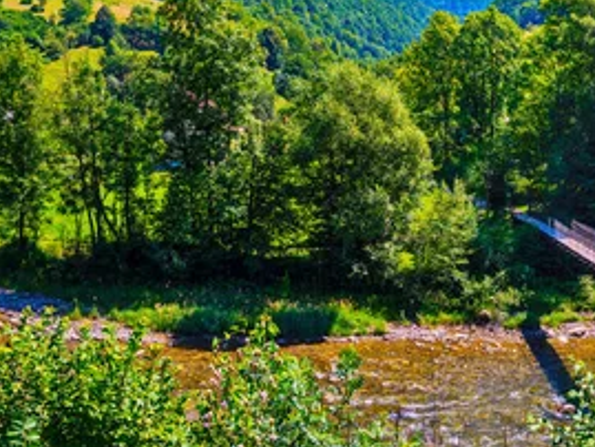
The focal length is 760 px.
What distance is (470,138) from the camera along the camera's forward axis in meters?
44.9

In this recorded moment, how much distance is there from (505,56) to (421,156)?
16116mm

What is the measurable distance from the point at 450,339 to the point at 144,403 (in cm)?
2060

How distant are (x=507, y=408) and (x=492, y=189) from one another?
67.6ft

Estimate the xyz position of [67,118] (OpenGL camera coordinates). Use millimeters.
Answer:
(-8864, 4193, -31722)

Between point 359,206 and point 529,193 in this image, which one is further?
point 529,193

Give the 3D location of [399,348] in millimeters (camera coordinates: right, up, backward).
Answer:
(3435, -4164, -25700)

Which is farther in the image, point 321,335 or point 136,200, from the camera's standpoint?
point 136,200

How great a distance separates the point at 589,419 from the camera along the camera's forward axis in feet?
22.6

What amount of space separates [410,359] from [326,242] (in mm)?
8491

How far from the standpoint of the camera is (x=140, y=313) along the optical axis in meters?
28.4

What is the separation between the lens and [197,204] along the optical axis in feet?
102

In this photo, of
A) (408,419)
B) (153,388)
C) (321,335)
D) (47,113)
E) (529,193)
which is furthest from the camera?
(529,193)

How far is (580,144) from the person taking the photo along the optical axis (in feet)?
105

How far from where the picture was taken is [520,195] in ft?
128

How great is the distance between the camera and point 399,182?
29990 millimetres

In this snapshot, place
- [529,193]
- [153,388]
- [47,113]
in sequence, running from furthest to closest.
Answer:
[529,193] > [47,113] > [153,388]

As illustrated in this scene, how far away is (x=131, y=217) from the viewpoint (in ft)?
108

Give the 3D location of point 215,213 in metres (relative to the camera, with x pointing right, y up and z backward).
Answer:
(-3.13, 0.44, -31.27)

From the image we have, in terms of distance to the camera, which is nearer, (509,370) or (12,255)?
(509,370)

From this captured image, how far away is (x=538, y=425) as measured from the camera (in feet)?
20.9

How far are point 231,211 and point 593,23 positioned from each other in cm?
1709

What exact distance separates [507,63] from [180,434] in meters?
40.5
